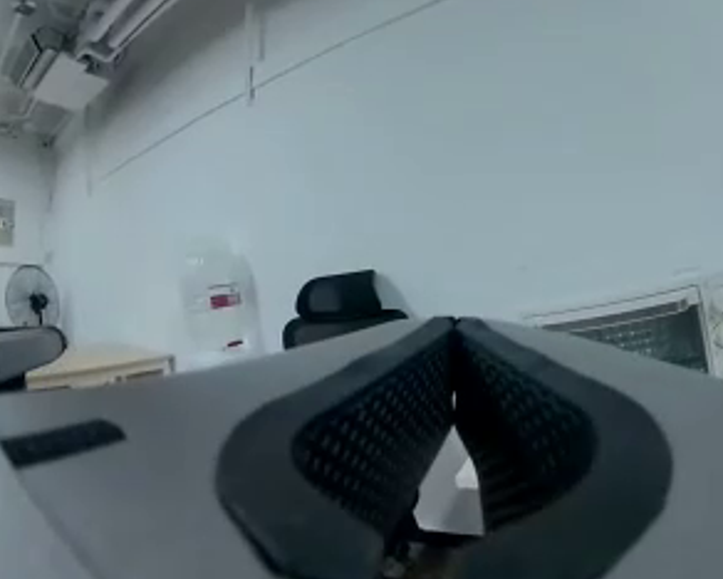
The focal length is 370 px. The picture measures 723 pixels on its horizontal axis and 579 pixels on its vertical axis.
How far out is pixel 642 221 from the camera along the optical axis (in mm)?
892

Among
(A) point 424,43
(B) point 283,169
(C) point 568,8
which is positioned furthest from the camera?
(B) point 283,169

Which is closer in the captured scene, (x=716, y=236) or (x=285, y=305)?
(x=716, y=236)

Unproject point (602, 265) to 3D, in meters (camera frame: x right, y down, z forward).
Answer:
(0.705, -0.026, 0.988)

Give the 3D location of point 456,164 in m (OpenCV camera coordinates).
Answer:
(0.321, -0.419, 1.212)

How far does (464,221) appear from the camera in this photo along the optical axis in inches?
48.35

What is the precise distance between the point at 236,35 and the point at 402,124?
1.43m

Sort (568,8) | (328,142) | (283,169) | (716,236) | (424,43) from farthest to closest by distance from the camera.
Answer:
(283,169) > (328,142) > (424,43) > (568,8) > (716,236)

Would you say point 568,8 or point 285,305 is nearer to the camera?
point 568,8

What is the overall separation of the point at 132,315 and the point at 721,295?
327.2 centimetres

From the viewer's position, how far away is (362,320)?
143.1cm

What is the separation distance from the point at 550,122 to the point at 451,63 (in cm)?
45.4

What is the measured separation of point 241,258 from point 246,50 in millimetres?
1167

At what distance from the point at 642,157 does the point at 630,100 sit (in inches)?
7.44

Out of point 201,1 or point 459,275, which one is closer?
point 459,275

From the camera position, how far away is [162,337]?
2.54 meters

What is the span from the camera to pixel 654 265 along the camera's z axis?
2.945 feet

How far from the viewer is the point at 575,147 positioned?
0.96 metres

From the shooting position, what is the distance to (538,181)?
1.05m

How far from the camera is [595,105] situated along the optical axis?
2.943 ft

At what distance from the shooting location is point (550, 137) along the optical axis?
3.294 ft

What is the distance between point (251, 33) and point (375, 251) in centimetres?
152.2

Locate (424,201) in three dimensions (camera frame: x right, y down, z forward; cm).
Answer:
(21.9, -30.4, 130.6)
